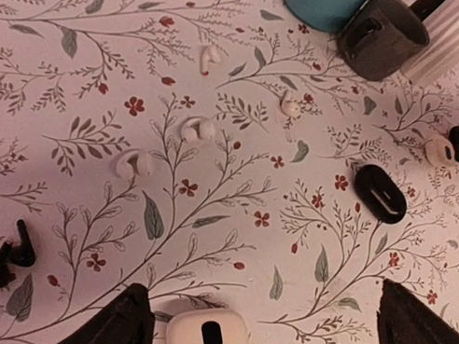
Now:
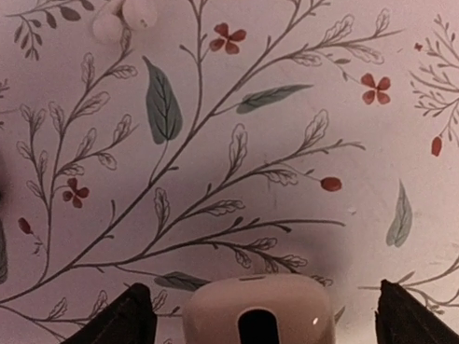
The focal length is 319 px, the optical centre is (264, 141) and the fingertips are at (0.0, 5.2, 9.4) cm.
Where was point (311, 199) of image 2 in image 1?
[229, 273]
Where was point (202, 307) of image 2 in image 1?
[179, 321]
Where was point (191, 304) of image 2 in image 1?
[173, 322]
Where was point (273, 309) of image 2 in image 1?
[219, 321]
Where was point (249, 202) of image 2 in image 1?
[198, 273]
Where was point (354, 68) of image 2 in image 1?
[251, 208]
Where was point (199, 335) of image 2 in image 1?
[177, 337]
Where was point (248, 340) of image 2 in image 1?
[206, 338]
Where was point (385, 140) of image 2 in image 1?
[266, 244]
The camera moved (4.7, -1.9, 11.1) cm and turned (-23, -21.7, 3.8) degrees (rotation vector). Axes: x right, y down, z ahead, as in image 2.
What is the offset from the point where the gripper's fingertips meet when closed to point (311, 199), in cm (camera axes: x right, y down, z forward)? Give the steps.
In image 1: (229, 273)
Lens distortion: too large to triangulate
Depth: about 11.7 cm
Right of the camera = (x - centre x) * depth / focal length = (311 - 264) * 11.7 / 319 = 1.7 cm
Down from the camera = (y - centre y) * depth / focal length = (199 - 141) * 11.7 / 319 = 2.1 cm
Offset = (right, down, depth) - fingertips = (1.7, 2.1, 11.7) - (0.0, 5.2, 9.4) = (1.7, -3.1, 2.3) cm
Between the fingers? no
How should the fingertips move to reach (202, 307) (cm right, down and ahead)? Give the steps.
In image 1: (179, 321)
Lens distortion: too large to triangulate
Depth: about 9.3 cm
Right of the camera: about -2.0 cm
Down from the camera: about 5.4 cm
Offset = (right, down, depth) - fingertips = (-2.0, 5.4, 9.3) - (0.0, 5.2, 9.4) = (-2.0, 0.2, -0.1) cm
Between the fingers? maybe
